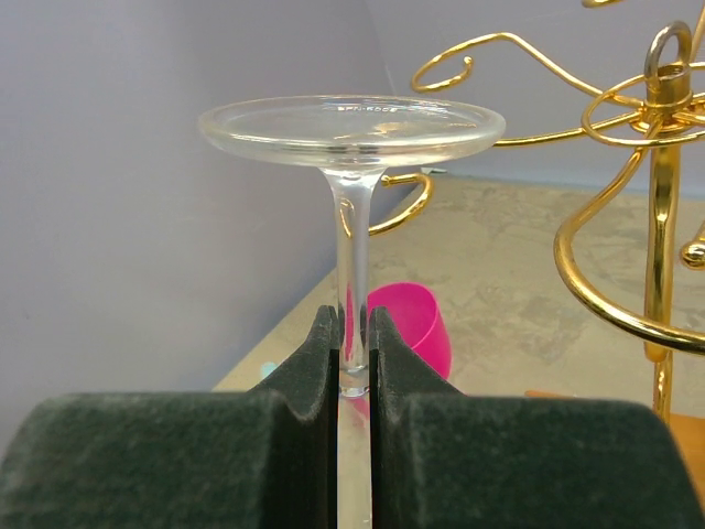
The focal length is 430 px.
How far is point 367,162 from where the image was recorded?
0.275 ft

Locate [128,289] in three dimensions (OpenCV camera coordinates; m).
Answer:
(-0.304, 0.025, 0.565)

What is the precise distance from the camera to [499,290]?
1.805 feet

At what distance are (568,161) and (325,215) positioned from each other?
39.6 centimetres

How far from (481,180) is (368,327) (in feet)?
2.270

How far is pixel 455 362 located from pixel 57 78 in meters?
0.544

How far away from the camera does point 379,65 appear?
2.480ft

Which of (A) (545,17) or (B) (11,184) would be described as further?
(A) (545,17)

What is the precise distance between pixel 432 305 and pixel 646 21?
1.381ft

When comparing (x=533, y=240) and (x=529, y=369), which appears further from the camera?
(x=533, y=240)

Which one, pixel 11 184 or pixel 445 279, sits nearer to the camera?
pixel 11 184

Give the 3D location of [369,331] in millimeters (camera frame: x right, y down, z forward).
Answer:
(3, 17, 120)

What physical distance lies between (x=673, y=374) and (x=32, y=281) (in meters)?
0.680

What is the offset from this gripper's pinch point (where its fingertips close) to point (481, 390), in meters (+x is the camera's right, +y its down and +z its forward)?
(0.130, 0.111, 0.306)

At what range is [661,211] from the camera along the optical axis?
17.5cm

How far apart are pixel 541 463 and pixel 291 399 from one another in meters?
0.050

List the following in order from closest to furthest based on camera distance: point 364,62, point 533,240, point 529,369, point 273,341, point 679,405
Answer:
point 679,405 → point 529,369 → point 533,240 → point 273,341 → point 364,62

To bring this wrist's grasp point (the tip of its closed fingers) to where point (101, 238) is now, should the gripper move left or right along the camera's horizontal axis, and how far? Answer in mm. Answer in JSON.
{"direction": "left", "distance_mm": 318}

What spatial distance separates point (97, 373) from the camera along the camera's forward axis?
1.846ft

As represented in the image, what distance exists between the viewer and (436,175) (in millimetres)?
827

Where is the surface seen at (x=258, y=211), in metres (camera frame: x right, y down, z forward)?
(-0.156, -0.091, 0.664)

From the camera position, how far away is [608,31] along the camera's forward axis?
1.667 feet

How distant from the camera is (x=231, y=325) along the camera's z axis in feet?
2.226

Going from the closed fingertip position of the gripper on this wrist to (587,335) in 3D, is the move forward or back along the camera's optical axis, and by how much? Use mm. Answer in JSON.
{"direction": "forward", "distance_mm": 306}

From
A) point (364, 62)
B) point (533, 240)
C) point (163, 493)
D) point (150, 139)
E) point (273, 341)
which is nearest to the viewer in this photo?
point (163, 493)

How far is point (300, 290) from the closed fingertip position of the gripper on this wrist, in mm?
609

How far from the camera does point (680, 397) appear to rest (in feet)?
1.238
